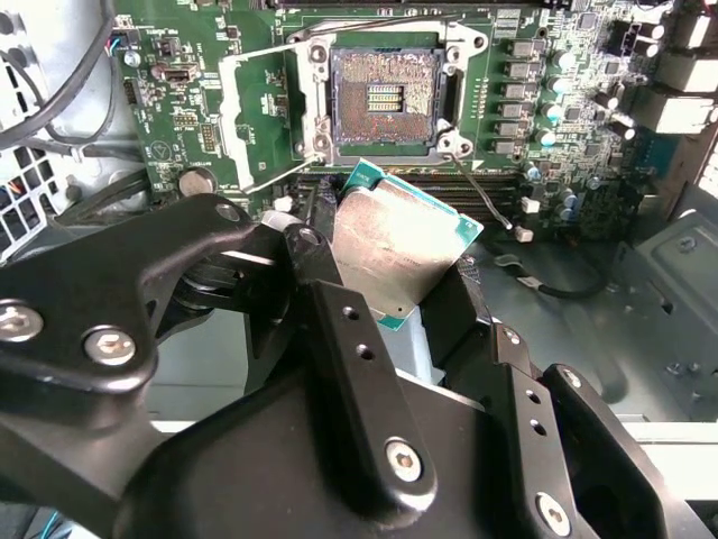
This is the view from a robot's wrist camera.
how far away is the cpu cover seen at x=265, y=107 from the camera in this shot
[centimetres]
About 24.7 centimetres.
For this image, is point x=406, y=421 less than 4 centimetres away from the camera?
Nope.
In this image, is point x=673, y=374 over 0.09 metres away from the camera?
Yep.
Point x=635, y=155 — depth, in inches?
About 10.2 inches.
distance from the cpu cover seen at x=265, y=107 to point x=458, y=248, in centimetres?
About 15.8 centimetres.
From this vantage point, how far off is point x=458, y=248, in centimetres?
About 14.2 centimetres.
